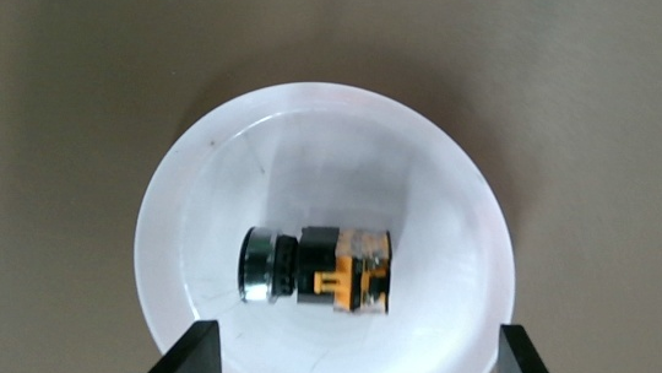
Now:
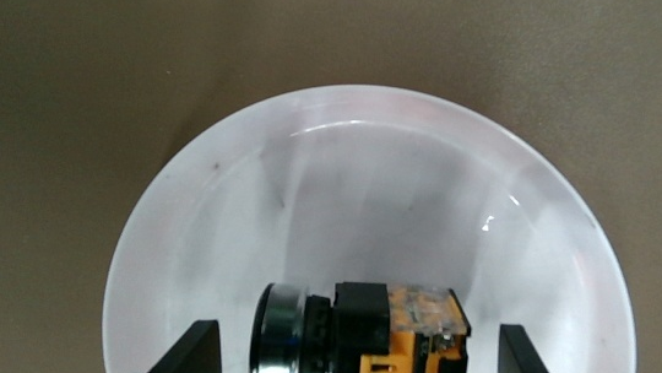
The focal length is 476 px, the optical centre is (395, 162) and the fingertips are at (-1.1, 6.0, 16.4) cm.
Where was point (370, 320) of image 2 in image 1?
[322, 250]
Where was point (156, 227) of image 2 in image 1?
[169, 190]
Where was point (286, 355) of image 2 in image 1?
[263, 276]
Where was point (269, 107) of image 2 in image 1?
[249, 98]
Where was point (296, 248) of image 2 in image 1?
[273, 202]
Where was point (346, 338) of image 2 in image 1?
[304, 262]
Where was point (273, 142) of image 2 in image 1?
[254, 124]
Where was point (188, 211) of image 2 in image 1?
[192, 177]
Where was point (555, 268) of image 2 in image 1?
[463, 214]
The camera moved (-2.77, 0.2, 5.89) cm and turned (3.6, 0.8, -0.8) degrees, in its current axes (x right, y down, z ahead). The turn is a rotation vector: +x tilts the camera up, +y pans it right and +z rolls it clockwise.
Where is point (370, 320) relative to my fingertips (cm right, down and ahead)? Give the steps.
In image 1: (322, 250)
Lens distortion: small
With the camera's turn undone = (322, 250) rotated by (-3.6, -0.8, 0.8) degrees = (313, 280)
Shift in x = 313 - 370 = -57 px
Pixels from centre = 313 - 395 = -82 px
Depth = (focal length · move right - pixels from centre · move ahead) / shift = (476 · (-2.77) - (-82) · 5.89) / (-57) = (-1318.52 - (-482.98)) / (-57) = -835.54 / (-57) = 14.7 cm
Right of the camera = (x - centre x) · depth / focal length = (370 - 395) · 14.7 / 476 = -0.8 cm
Down from the camera = (y - centre y) · depth / focal length = (320 - 162) · 14.7 / 476 = 4.9 cm
Offset = (right, down, depth) - fingertips = (-0.8, 4.9, 14.7) - (-1.1, 6.0, 16.4) = (0.3, -1.1, -1.7) cm
Between the fingers? maybe
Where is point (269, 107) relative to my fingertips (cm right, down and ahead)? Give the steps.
In image 1: (249, 98)
Lens distortion: small
With the camera's turn undone = (249, 98) rotated by (-3.6, -0.8, 0.8) degrees = (243, 126)
Shift in x = 243 - 269 = -26 px
Pixels from centre = 243 - 395 = -152 px
Depth = (focal length · move right - pixels from centre · move ahead) / shift = (476 · (-2.77) - (-152) · 5.89) / (-26) = (-1318.52 - (-895.28)) / (-26) = -423.24 / (-26) = 16.3 cm
Right of the camera = (x - centre x) · depth / focal length = (269 - 395) · 16.3 / 476 = -4.3 cm
Down from the camera = (y - centre y) · depth / focal length = (107 - 162) · 16.3 / 476 = -1.9 cm
Offset = (right, down, depth) - fingertips = (-4.3, -1.9, 16.3) - (-1.1, 6.0, 16.4) = (-3.2, -7.9, -0.1) cm
Between the fingers? no
